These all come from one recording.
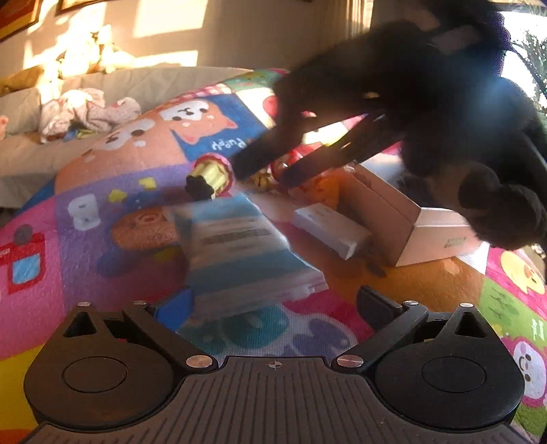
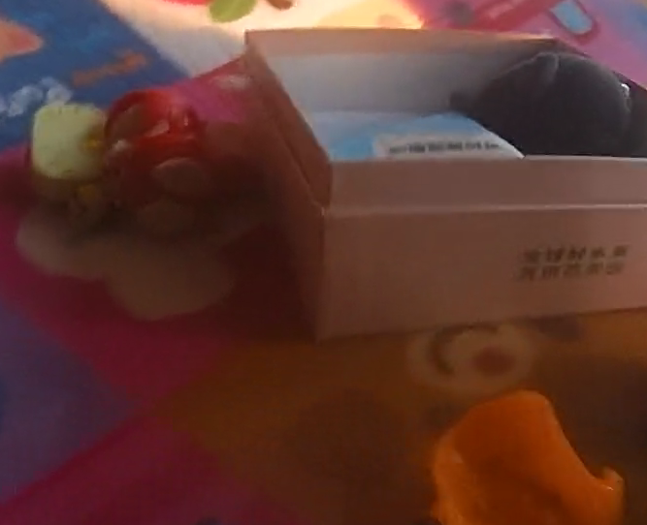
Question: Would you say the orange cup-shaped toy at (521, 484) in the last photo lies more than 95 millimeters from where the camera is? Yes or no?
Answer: Yes.

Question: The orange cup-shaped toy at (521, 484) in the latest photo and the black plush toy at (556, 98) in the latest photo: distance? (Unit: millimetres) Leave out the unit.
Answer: 222

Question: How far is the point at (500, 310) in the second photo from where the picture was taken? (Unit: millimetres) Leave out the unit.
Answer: 268

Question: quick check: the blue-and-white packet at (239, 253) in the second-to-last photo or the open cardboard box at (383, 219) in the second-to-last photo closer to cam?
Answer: blue-and-white packet

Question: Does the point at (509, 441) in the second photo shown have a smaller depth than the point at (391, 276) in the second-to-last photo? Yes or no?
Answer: Yes.

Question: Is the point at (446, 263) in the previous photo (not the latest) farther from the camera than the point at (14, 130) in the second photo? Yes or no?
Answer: No.

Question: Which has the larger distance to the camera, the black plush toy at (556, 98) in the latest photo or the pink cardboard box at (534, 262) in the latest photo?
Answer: black plush toy

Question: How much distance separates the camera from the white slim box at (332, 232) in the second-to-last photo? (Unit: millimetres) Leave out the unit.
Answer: 246

